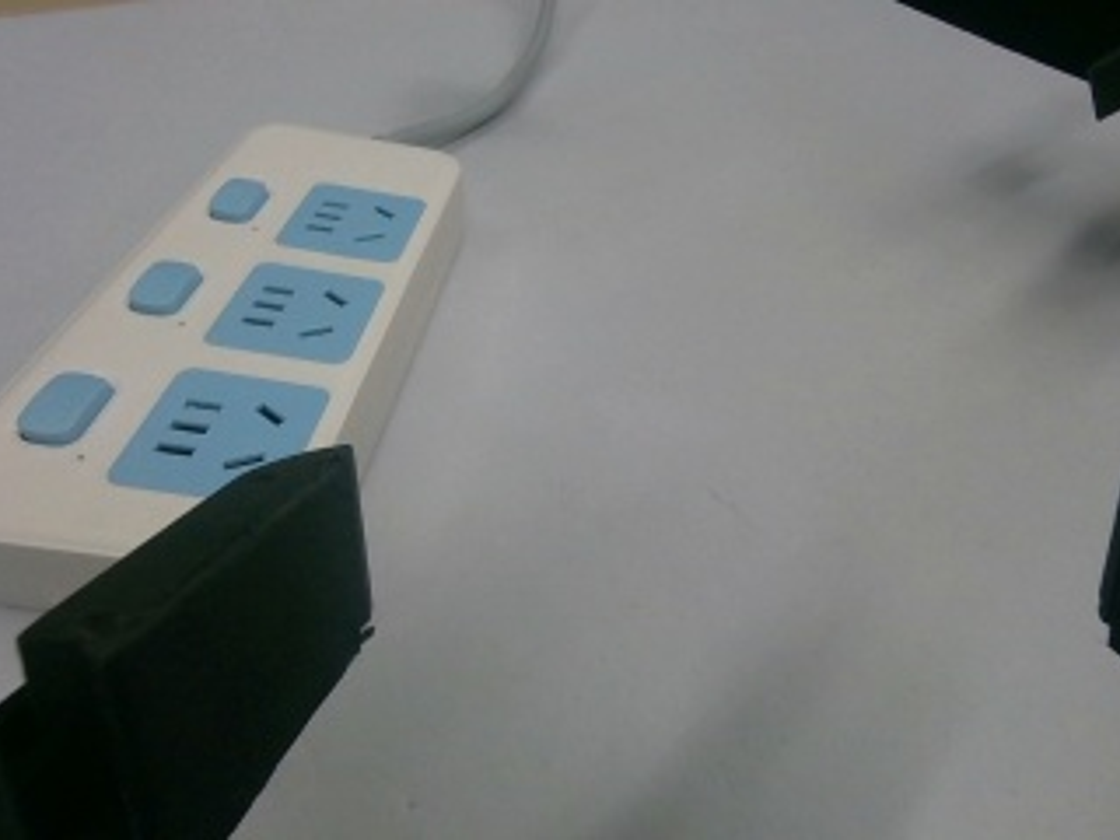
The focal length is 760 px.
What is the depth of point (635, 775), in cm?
16.1
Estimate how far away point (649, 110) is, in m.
0.366
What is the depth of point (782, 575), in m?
0.201
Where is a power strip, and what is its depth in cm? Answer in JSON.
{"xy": [201, 330], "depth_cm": 18.4}
